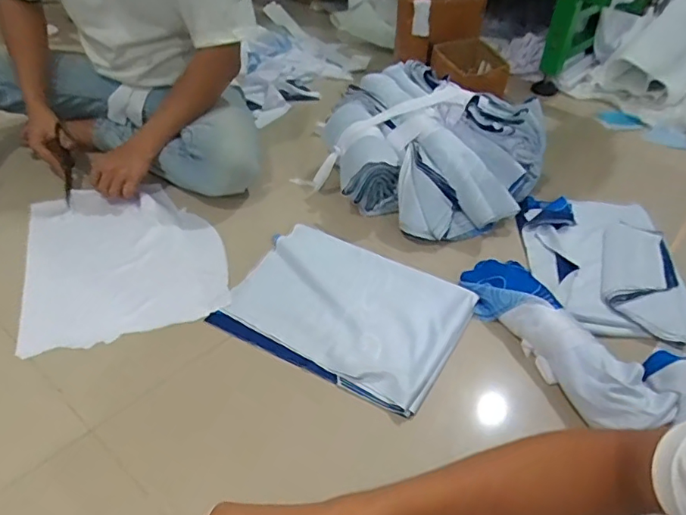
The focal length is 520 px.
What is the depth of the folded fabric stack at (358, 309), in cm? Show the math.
Endpoints: (256, 266), (447, 360)
True span ≈ 37.3 cm
Span in pixels = √((447 - 256)² + (360 - 266)²) = 213 px
Distance from the camera = focal length × true span / span in pixels = 520 × 37.3 / 213 = 91.1 cm
